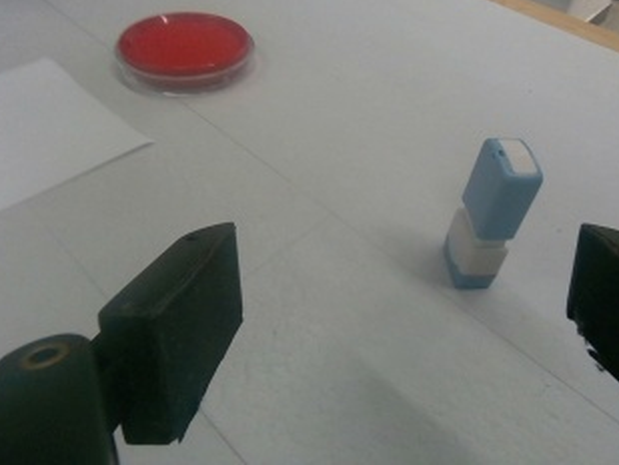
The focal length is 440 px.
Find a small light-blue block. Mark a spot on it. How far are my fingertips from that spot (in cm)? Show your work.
Where the fingertips would meet: at (400, 249), depth ≈ 11.2 cm
Small light-blue block: at (505, 179), depth ≈ 13.8 cm
Forward = object depth − fingertip depth = 13.8 − 11.2 = 2.6 cm
Right of the fingertips ≈ 3.6 cm
Down from the fingertips ≈ -2.1 cm
Total distance = √(forward² + right² + down²) = √(2.6² + 3.6² + (-2.1)²) = 4.9 cm
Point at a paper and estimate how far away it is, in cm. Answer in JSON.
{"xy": [31, 131], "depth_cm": 21.7}
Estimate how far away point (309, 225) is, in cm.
19.3
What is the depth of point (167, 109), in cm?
24.0
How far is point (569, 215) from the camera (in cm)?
21.6
